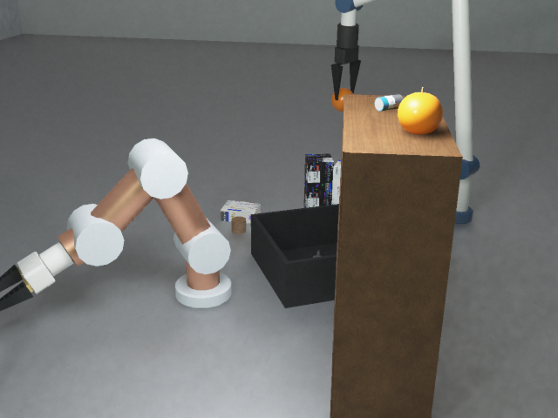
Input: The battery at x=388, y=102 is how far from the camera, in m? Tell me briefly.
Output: 1.26 m, roughly.
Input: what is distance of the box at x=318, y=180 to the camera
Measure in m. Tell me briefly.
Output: It's roughly 2.03 m from the lens.
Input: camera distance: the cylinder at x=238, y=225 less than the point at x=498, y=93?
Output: yes
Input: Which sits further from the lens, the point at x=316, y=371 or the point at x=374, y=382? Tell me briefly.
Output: The point at x=316, y=371, it's more distant.
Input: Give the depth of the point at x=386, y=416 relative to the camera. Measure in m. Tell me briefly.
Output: It's 1.23 m away.
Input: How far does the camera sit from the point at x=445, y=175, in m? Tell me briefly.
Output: Roughly 1.04 m from the viewpoint.
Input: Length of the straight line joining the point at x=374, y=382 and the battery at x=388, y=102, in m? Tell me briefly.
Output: I get 0.51 m.
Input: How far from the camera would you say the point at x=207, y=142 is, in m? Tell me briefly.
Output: I'd say 2.81 m.
